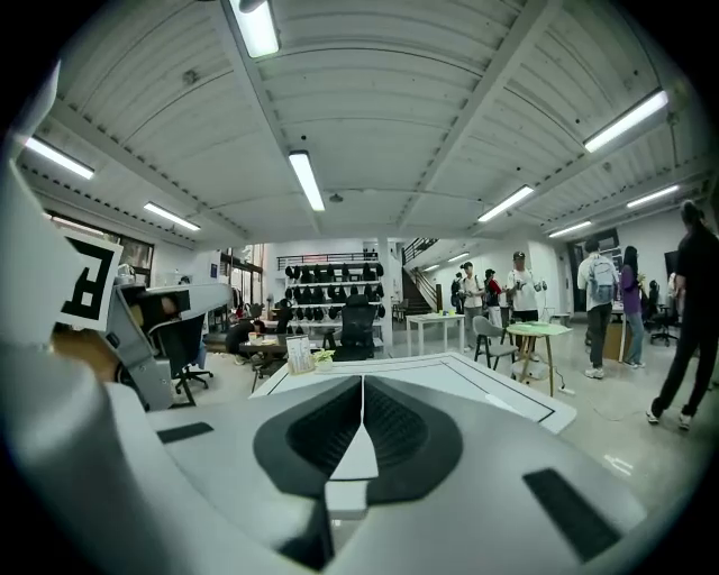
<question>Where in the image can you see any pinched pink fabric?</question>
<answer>I can't tell, because I don't see any pinched pink fabric.</answer>
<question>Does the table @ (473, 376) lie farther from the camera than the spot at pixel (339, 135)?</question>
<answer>No</answer>
